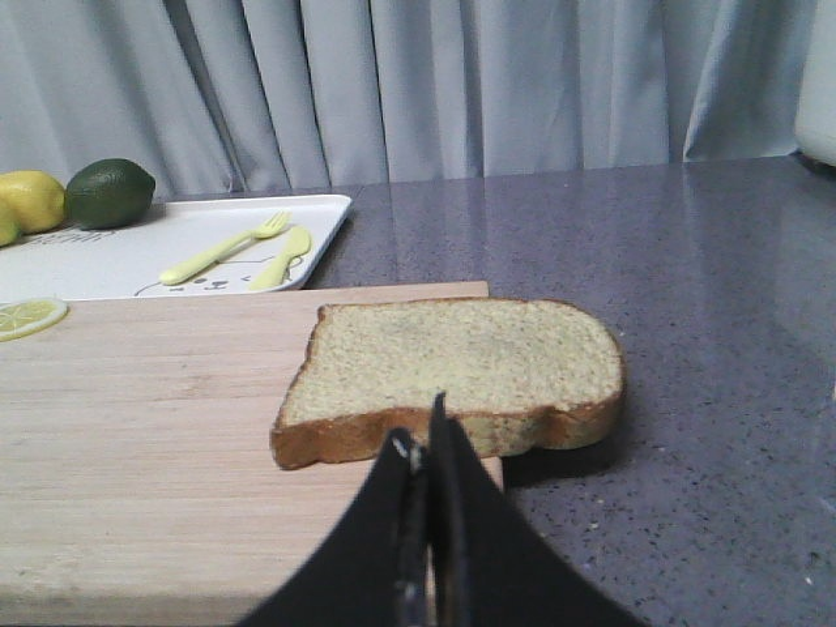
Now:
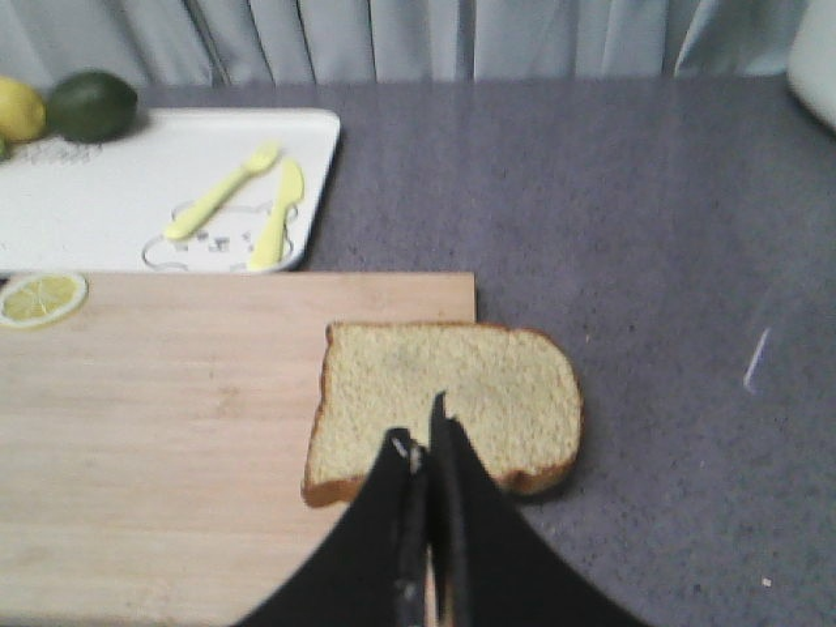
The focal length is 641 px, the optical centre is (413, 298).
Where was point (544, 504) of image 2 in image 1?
[585, 476]
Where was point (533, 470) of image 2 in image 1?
[566, 406]
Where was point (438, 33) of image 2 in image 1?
[448, 136]
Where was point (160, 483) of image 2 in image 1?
[99, 457]
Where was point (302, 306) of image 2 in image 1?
[295, 311]
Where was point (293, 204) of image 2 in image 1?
[298, 255]
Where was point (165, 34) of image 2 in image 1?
[190, 149]
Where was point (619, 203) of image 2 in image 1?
[642, 240]
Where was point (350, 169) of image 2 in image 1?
[359, 232]
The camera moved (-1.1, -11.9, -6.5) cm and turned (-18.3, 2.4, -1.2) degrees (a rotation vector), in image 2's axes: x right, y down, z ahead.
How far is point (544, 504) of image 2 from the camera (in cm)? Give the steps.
Same point in image 1: (585, 476)
Lens distortion: small
With the camera's turn undone = (585, 476) rotated by (18.3, -2.4, 1.2) degrees = (549, 269)
Disparity in y = 269 - 504 = -235 px
Pixels from centre = 269 - 298 = -29 px
Depth = (focal length · move down - pixels from centre · move ahead) / disparity = (641 · (-11.9) - (-29) · (-6.5)) / (-235) = (-7627.9 - 188.5) / (-235) = -7816.4 / (-235) = 33.3 cm
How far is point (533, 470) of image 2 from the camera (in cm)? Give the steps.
Same point in image 1: (566, 406)
Lens distortion: small
With the camera's turn undone = (566, 406) rotated by (18.3, -2.4, 1.2) degrees = (537, 202)
Disparity in y = 202 - 470 = -268 px
Pixels from centre = 202 - 298 = -96 px
Depth = (focal length · move down - pixels from centre · move ahead) / disparity = (641 · (-11.9) - (-96) · (-6.5)) / (-268) = (-7627.9 - 624) / (-268) = -8251.9 / (-268) = 30.8 cm
